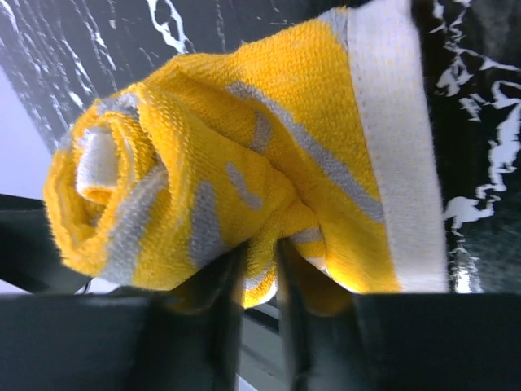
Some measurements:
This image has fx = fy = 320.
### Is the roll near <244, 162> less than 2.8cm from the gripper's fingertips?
No.

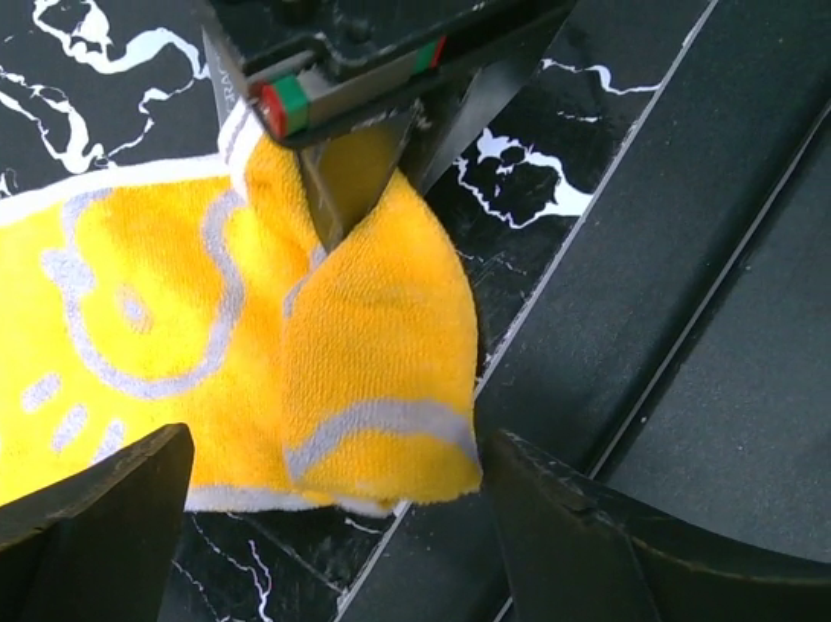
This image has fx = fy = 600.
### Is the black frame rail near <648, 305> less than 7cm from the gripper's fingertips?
No.

